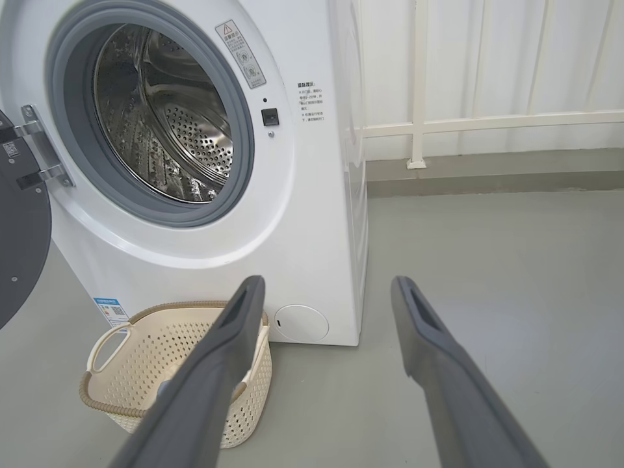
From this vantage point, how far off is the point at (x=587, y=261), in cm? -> 73.3 centimeters
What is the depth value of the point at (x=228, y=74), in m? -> 0.407 meters
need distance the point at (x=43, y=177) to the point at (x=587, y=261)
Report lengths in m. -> 1.106 meters
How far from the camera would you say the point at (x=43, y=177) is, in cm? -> 50.8 centimeters
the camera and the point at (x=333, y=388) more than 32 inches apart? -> No
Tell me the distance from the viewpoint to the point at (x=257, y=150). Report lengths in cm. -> 45.4 centimeters
